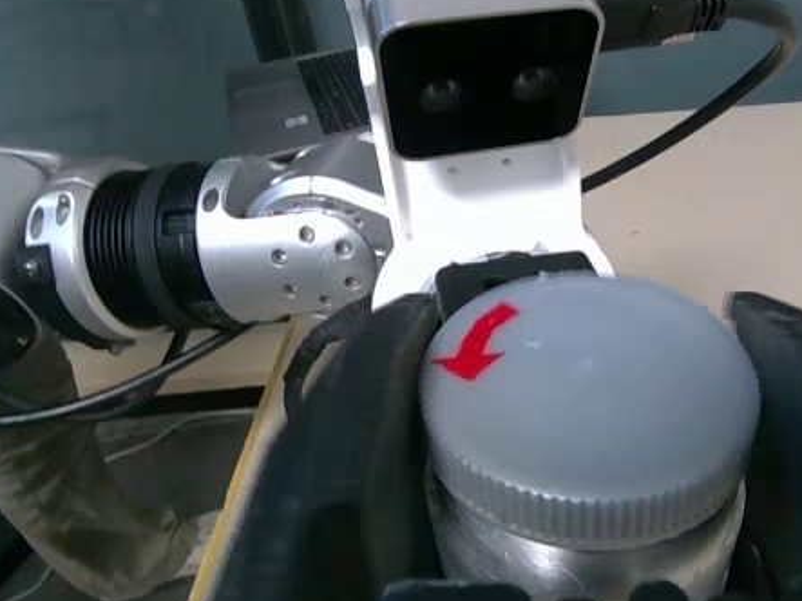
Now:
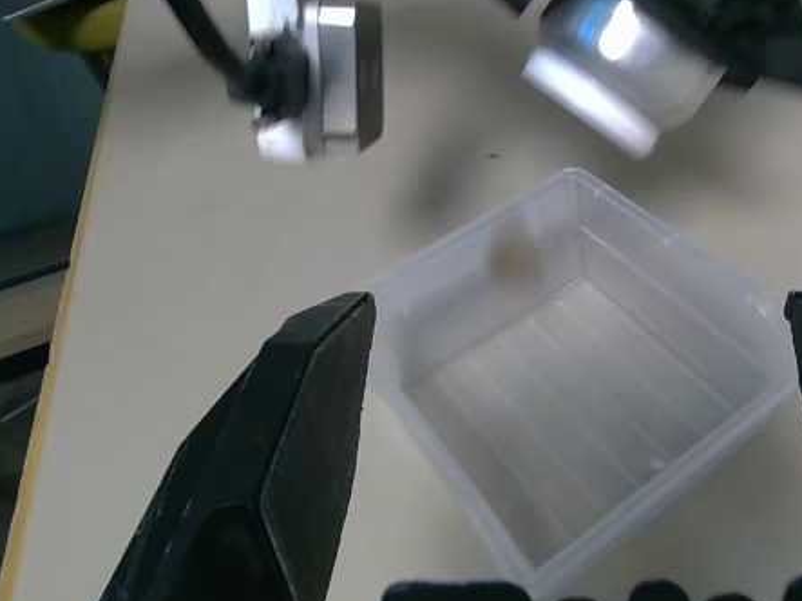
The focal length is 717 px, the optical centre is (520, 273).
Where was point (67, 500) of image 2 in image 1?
out of view
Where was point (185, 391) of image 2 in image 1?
out of view
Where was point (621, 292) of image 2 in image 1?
out of view
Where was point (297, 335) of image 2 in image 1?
on the gripper
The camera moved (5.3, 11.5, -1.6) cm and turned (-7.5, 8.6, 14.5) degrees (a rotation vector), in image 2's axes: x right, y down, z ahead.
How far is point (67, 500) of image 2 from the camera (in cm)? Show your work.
Match in image 1: out of view, so can't triangulate
Depth by eye ≈ 23.0 cm
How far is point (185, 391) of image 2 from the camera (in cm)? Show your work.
Match in image 1: out of view, so can't triangulate
Depth by eye ≈ 26.1 cm
